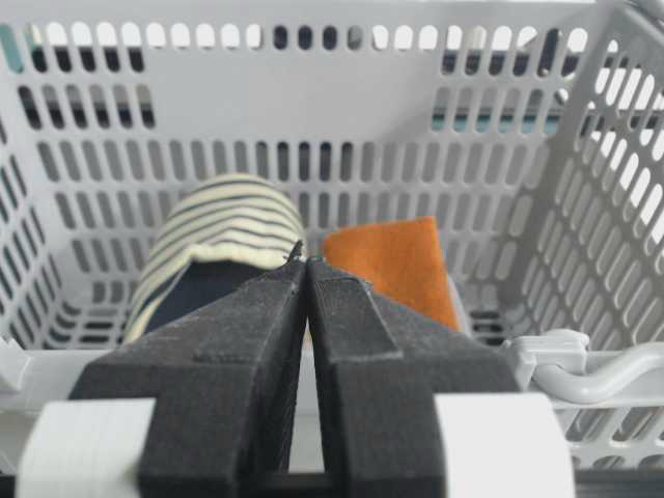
1. I'd like to know the distance between the surface at column 626, row 274 and the surface at column 623, row 51. [centimeters] Answer in JSON.
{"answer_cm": 13.5}
2. For this image, determine the depth of the surface at column 626, row 274. [centimeters] Answer in JSON.
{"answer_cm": 38.5}
3. Find the real distance, not the image one, between the surface at column 425, row 305 and the surface at column 414, row 37. [centimeters] Answer in JSON.
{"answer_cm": 17.0}
4. dist the surface at column 208, row 76 to the surface at column 316, row 57 in centimeters? Answer in JSON.
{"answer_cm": 7.3}
5. What depth does the camera see the surface at column 590, row 81 at in centimeters? Answer in JSON.
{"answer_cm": 43.6}
